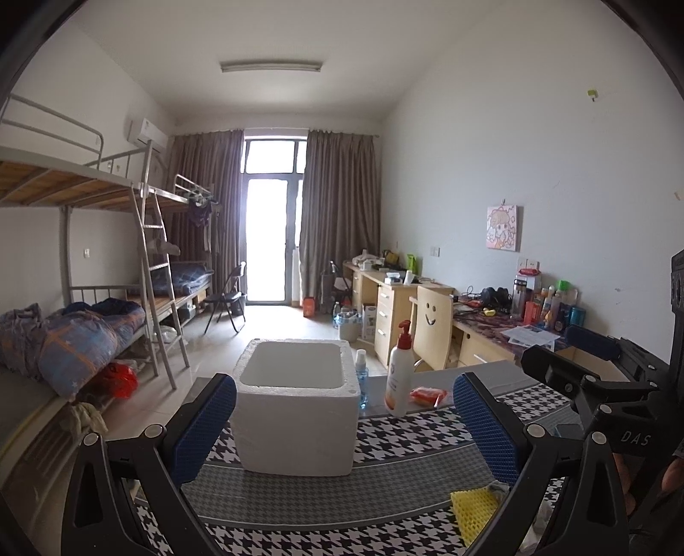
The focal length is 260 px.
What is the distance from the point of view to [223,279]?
3.542 m

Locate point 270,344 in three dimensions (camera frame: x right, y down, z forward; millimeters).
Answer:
(-127, 81, 440)

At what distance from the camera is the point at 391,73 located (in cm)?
227.3

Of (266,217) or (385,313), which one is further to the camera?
(266,217)

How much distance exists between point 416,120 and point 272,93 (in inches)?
77.53

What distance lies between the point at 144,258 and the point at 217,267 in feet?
7.152

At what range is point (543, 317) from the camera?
1.075m

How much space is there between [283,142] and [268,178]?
64.7 cm

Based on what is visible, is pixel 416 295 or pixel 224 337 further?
pixel 224 337

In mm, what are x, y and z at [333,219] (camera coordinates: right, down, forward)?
(-157, -1154, 3773)

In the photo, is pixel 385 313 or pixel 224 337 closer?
pixel 385 313

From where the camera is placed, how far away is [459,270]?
201.7 cm

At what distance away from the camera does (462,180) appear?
1882 millimetres

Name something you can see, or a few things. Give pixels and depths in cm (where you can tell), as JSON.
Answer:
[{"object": "yellow sponge", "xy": [475, 509]}, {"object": "white foam box", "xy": [297, 406], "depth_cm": 29.5}, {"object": "houndstooth table cloth", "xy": [385, 471], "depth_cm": 34.8}]

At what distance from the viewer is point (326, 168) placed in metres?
3.586

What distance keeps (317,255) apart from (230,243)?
1.305 meters

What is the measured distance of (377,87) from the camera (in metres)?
2.608

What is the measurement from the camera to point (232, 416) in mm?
294
